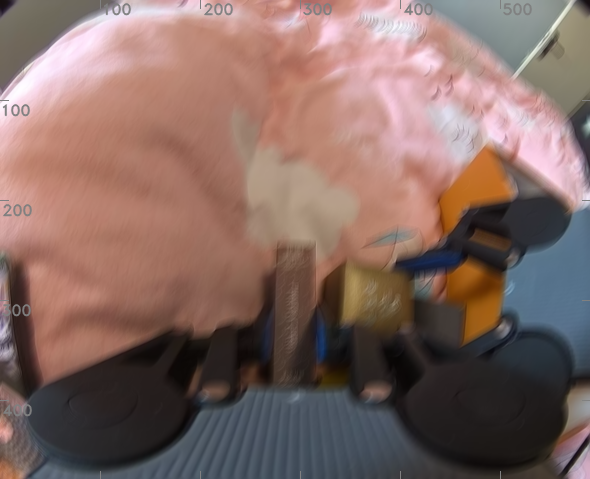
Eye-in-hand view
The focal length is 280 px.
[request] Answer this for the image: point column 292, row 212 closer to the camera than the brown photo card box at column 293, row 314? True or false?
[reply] false
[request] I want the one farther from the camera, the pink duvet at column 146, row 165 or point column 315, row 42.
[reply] point column 315, row 42
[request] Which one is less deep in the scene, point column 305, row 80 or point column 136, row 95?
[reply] point column 136, row 95
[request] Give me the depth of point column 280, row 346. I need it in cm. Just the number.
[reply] 14
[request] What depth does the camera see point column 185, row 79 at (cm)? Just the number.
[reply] 13
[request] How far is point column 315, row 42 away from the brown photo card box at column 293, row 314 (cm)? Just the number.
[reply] 42
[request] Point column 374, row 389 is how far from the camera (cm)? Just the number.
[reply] 6
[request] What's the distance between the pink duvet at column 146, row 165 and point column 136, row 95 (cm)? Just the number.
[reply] 4
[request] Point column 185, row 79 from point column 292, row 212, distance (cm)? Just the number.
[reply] 13
